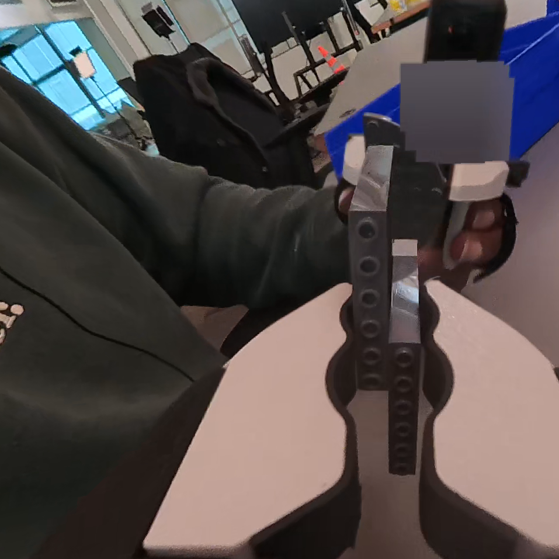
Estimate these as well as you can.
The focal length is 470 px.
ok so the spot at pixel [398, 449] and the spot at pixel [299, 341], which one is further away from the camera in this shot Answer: the spot at pixel [398, 449]
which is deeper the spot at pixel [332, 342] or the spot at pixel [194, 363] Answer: the spot at pixel [194, 363]
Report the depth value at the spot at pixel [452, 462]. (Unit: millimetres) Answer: about 68 millimeters
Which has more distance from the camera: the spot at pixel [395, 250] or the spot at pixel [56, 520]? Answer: the spot at pixel [56, 520]
